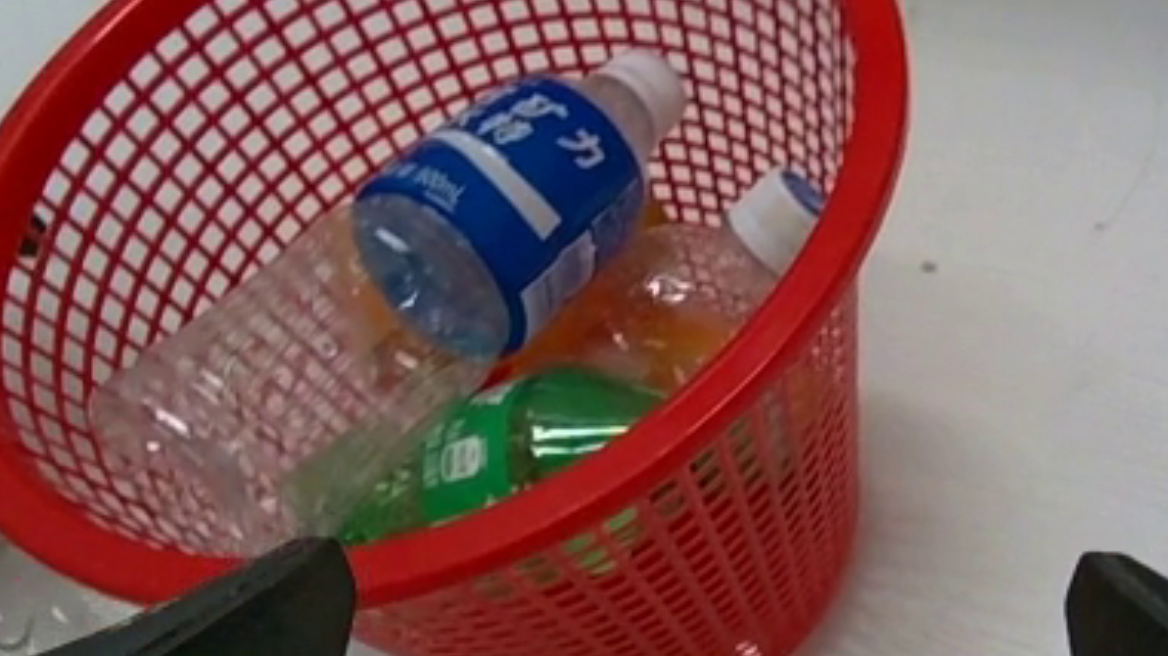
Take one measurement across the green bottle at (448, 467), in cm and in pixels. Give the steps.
Physical size ~ 8.4 cm
Opposite edges: (347, 518), (619, 382)
Size in the image = sqrt((619 - 347)**2 + (518 - 382)**2) = 304 px
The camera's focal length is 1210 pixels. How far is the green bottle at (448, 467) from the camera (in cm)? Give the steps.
Depth = focal length * physical size / size in the image = 1210 * 8.4 / 304 = 33.4 cm
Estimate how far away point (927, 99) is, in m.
0.57
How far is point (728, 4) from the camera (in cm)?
36.5
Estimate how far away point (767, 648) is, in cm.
41.0
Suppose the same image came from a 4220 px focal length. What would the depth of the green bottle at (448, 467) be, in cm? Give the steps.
Depth = focal length * physical size / size in the image = 4220 * 8.4 / 304 = 116.6 cm
